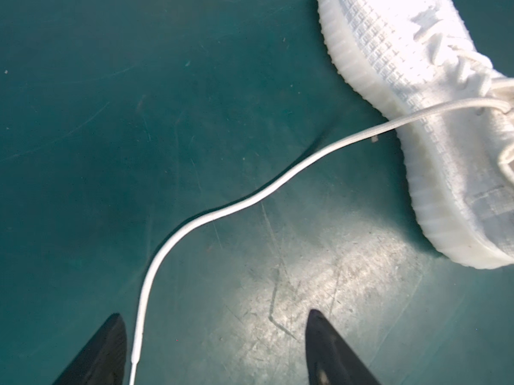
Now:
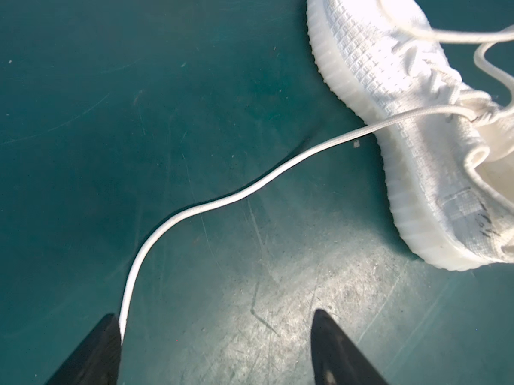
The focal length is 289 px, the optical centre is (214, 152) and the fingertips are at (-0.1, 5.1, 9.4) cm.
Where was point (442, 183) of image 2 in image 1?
[471, 180]
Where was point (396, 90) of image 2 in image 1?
[419, 81]
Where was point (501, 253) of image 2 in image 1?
out of view
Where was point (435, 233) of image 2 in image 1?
[463, 232]
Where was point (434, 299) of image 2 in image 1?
[460, 298]
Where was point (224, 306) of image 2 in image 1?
[241, 314]
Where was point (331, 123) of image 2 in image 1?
[347, 118]
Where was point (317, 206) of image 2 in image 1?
[335, 206]
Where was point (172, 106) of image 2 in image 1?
[178, 108]
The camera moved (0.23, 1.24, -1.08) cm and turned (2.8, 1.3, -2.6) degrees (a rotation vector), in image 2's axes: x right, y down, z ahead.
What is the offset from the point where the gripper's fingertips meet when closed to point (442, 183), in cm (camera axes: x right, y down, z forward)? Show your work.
In image 1: (471, 180)
Lens distortion: small
Without the rotation = (471, 180) rotated by (-2.8, -1.3, 2.6) degrees = (459, 205)
Shift in y = 205 - 183 = 22 px
Pixels from centre = 205 - 152 = 53 px
Depth = (focal length · move down - pixels from centre · move ahead) / shift = (289 · 1.24 - 53 · (-1.08)) / 22 = (358.36 - (-57.24)) / 22 = 415.6 / 22 = 18.9 cm
Right of the camera ≈ 15.0 cm
Down from the camera ≈ 1.8 cm
From the fingertips = (right, down, depth) - fingertips = (15.0, 1.8, 18.9) - (-0.1, 5.1, 9.4) = (15.1, -3.3, 9.5) cm
Between the fingers? no
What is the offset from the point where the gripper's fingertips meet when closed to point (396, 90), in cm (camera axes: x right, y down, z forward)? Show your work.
In image 1: (419, 81)
Lens distortion: small
Without the rotation = (419, 81) rotated by (-2.8, -1.3, 2.6) degrees = (410, 106)
Shift in y = 106 - 90 = 16 px
Pixels from centre = 106 - 152 = -46 px
Depth = (focal length · move down - pixels from centre · move ahead) / shift = (289 · 1.24 - (-46) · (-1.08)) / 16 = (358.36 - 49.68) / 16 = 308.68 / 16 = 19.3 cm
Right of the camera ≈ 12.2 cm
Down from the camera ≈ -3.9 cm
From the fingertips = (right, down, depth) - fingertips = (12.2, -3.9, 19.3) - (-0.1, 5.1, 9.4) = (12.3, -9.0, 9.9) cm
Between the fingers? no
